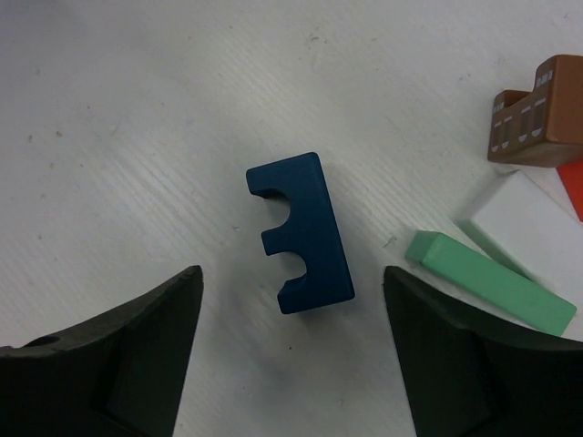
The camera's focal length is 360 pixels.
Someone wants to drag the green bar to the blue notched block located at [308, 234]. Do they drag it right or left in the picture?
left

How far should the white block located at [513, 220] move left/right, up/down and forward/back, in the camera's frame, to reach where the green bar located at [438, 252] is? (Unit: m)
left: 0.036, down: 0.012, back: 0.012

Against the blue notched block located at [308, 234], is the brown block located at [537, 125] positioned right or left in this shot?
right

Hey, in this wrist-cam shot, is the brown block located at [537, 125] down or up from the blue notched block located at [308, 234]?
up

